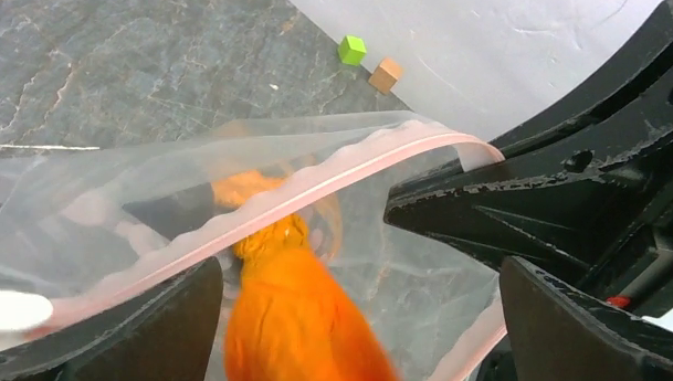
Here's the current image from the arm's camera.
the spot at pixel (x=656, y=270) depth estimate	5.6 inches
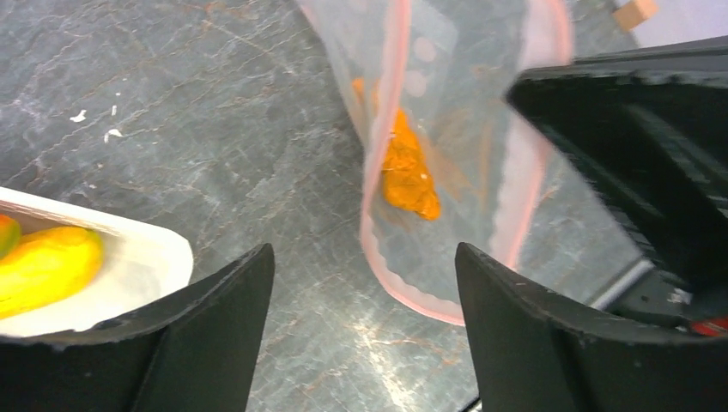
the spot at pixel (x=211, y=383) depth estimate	3.5 inches
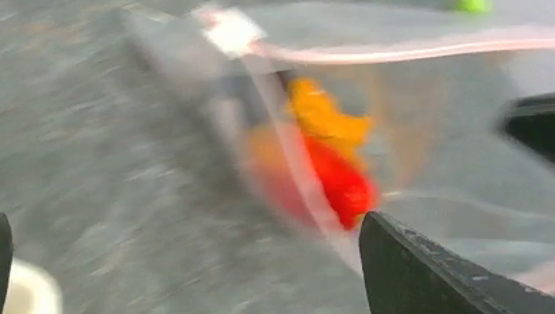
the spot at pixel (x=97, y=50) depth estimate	17.1 inches
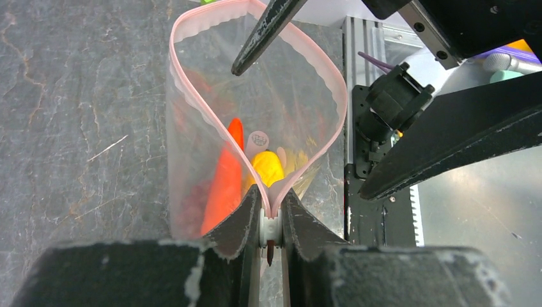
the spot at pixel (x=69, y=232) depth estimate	14.9 inches
